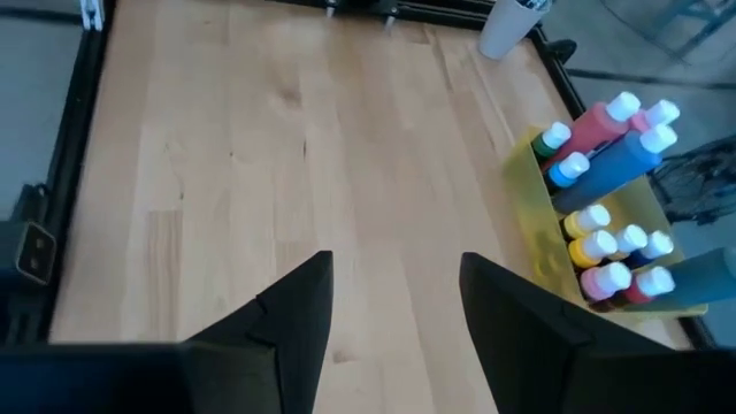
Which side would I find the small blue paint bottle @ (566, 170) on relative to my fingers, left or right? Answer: right
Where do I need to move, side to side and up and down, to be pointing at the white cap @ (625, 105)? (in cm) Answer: 28 to the right; 1 up
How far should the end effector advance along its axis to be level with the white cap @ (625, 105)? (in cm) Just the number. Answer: 34
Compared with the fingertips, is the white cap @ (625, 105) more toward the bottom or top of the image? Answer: top
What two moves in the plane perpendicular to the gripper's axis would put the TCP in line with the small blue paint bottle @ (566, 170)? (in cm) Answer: 23 to the right; 6 down
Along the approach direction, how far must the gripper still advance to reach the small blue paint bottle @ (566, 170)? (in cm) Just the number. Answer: 35
